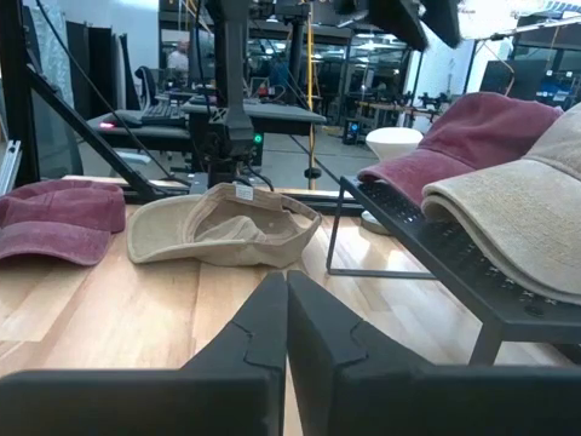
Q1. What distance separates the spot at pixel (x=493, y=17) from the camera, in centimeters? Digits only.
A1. 425

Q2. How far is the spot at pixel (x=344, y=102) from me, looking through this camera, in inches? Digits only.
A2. 181

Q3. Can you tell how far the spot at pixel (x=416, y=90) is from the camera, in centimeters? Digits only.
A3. 448

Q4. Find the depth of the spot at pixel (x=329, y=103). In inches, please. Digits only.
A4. 181

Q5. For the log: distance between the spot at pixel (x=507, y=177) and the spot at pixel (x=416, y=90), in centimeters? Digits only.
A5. 458

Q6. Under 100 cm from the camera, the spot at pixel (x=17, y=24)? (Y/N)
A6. Y

